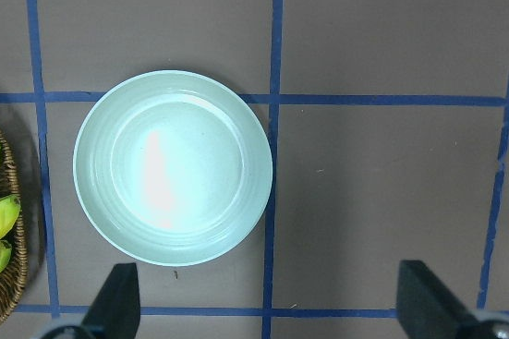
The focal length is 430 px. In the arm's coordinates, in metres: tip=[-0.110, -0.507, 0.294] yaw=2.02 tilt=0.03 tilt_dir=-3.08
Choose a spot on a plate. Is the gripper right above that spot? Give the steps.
Plate: at (172, 160)
Going straight down, the gripper lands at: (250, 157)
Offset right in the image ≈ -0.080 m
Offset up in the image ≈ -0.002 m
Image right, in the arm's axes = (cos(yaw), sin(yaw)) = (cos(2.02), sin(2.02)) = (-0.434, 0.901)
Image up, in the arm's axes = (-sin(yaw), cos(yaw)) = (-0.901, -0.434)
Move = offset right * image right + offset up * image up = -0.080 * (-0.434, 0.901) + (-0.002) * (-0.901, -0.434) = (0.037, -0.071) m
Target = tip + move = (-0.110, -0.507) + (0.037, -0.071) = (-0.073, -0.578) m
Distance to move = sqrt(0.037^2 + (-0.071)^2) = 0.080 m
Lined up (within 0.02 m)? 0.080 >= 0.02, so no
